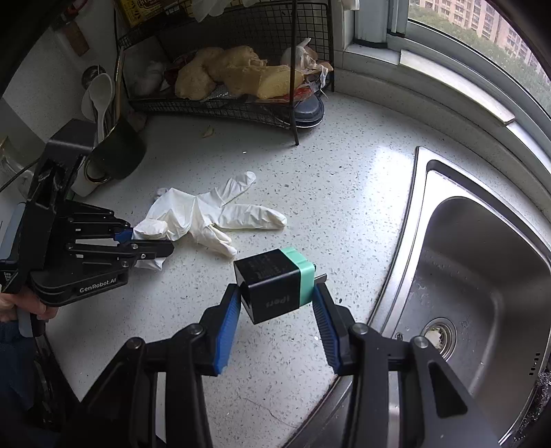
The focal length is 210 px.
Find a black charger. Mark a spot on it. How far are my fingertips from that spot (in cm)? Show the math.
Where the fingertips would meet: at (279, 292), depth ≈ 12.9 cm
Black charger: at (272, 287), depth ≈ 9.8 cm
Forward = object depth - fingertip depth = 9.8 - 12.9 = -3.1 cm
Right of the fingertips ≈ -0.3 cm
Down from the fingertips ≈ -1.1 cm
Total distance = sqrt(forward^2 + right^2 + down^2) = sqrt((-3.1)^2 + (-0.3)^2 + (-1.1)^2) = 3.3 cm
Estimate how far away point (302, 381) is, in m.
0.167
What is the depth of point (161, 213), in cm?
19.3
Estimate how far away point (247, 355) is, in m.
0.184
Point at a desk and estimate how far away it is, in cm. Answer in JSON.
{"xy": [344, 192], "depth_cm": 23.1}
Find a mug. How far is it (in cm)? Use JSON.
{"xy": [120, 152], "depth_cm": 25.2}
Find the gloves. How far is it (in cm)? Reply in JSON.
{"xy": [206, 214], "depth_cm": 22.4}
